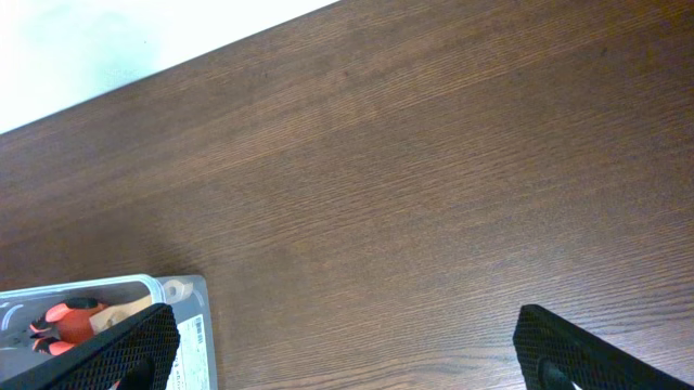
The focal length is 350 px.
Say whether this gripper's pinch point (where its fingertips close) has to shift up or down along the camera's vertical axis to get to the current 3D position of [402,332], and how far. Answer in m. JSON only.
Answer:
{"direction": "down", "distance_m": 0.105}

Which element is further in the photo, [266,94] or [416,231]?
[266,94]

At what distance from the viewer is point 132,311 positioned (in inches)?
15.32

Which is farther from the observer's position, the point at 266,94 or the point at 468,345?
the point at 266,94

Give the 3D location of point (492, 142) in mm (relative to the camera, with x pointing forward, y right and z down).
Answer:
(360, 153, -53)

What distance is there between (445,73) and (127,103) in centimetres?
38.9

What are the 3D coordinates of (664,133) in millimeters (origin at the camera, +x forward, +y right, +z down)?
(334, 307, -57)

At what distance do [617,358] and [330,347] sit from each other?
33.5 centimetres

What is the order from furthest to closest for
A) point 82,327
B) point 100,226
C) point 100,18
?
point 100,226 → point 82,327 → point 100,18

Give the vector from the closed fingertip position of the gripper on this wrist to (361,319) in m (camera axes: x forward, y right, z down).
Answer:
(0.269, 0.019, 0.095)

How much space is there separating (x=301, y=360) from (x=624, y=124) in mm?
402

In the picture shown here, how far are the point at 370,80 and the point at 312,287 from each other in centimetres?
23.5

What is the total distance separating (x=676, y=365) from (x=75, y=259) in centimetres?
64.3

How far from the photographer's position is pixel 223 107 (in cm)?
41.8

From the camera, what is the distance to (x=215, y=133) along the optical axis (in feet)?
1.364

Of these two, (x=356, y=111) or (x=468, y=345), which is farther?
(x=356, y=111)

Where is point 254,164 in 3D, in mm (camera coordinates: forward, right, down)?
(403, -102, -34)

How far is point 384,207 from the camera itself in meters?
0.372

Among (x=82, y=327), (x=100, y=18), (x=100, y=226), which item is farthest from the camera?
(x=100, y=226)

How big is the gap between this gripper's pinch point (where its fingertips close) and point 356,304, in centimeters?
28.3

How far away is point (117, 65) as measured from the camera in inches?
15.93

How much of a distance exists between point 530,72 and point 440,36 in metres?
0.101

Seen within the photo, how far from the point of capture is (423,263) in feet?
1.177

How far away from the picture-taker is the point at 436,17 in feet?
1.264

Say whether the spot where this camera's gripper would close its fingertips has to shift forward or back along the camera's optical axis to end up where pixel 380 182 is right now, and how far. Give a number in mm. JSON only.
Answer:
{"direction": "forward", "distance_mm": 281}

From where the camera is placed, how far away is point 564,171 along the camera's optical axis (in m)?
0.345

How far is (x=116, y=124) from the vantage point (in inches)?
17.37
